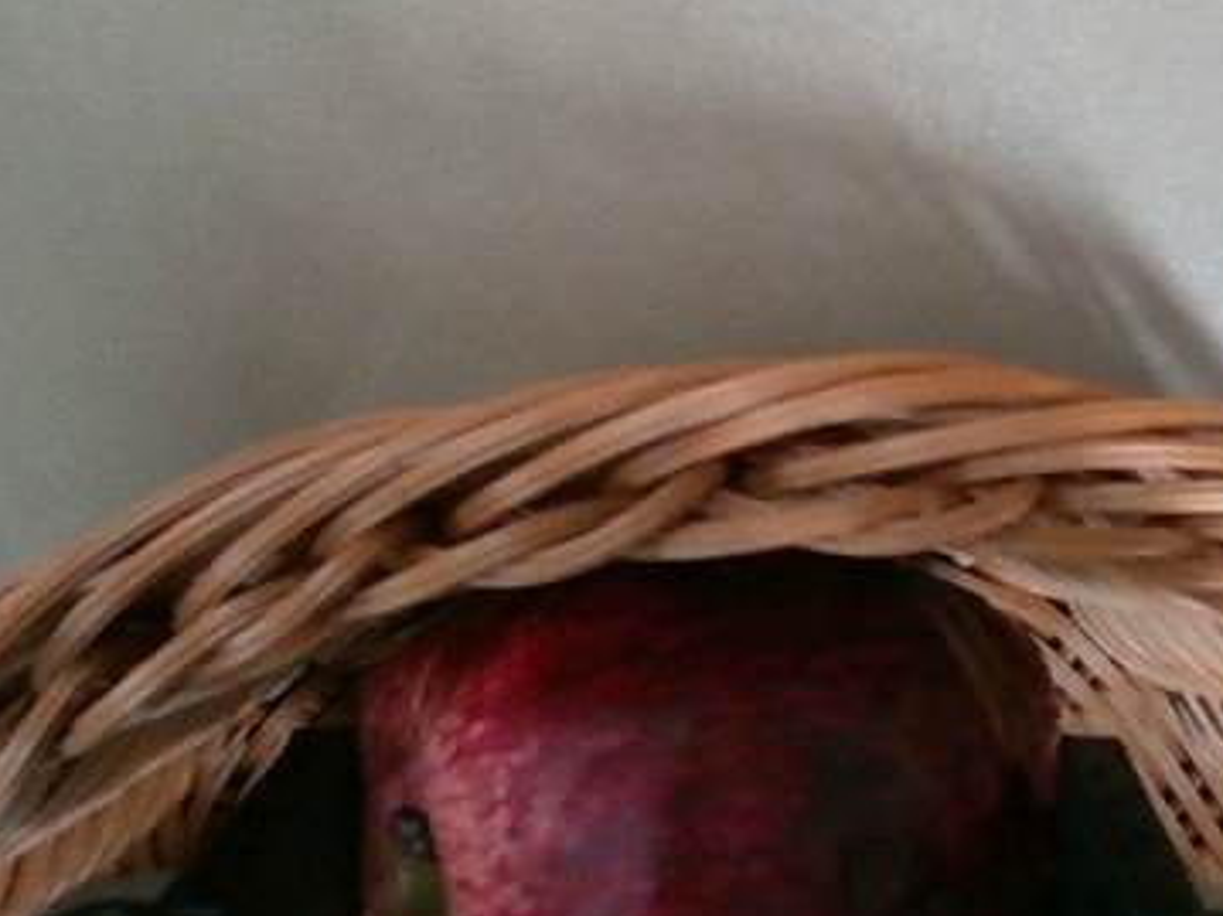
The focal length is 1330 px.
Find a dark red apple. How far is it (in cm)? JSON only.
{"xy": [700, 842], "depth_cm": 12.0}
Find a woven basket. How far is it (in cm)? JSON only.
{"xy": [720, 461], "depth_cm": 11.4}
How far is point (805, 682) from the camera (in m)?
0.13
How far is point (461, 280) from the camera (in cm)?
17.1
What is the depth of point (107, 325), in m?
0.17
